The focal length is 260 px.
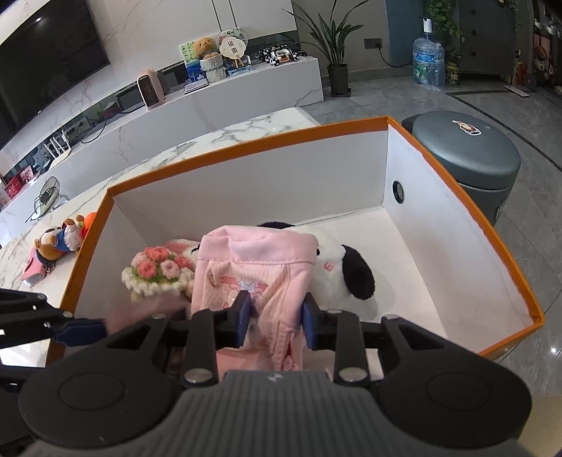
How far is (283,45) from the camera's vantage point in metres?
1.425

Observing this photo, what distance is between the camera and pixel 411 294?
0.722 feet

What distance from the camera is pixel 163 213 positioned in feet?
0.877

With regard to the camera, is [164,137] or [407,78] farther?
[407,78]

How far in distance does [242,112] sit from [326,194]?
1.423 metres

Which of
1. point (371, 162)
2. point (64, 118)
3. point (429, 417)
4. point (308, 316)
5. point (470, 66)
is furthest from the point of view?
point (470, 66)

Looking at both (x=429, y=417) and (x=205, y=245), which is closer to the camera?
(x=429, y=417)

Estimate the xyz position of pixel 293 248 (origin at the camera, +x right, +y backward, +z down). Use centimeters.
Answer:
(0.9, -14.1, 0.6)

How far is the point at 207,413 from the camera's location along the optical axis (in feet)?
0.137

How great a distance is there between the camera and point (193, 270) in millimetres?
219

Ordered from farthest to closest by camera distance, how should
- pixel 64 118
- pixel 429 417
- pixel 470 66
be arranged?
pixel 470 66 → pixel 64 118 → pixel 429 417

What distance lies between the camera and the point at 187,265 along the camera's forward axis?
0.709 feet

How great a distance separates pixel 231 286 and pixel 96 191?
559 mm

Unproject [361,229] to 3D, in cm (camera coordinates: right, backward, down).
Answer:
(9.4, -28.3, -0.8)

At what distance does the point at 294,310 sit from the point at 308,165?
0.527 feet

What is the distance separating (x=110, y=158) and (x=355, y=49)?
192.0 centimetres

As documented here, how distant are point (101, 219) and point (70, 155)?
64.27 inches

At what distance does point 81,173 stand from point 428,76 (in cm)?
259.4

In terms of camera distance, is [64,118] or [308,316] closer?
[308,316]

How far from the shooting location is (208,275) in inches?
6.41

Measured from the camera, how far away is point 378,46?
62.50 inches

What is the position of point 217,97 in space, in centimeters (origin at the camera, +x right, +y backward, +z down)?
(-34.2, -136.4, -81.8)

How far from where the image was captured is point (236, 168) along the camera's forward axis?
9.45 inches
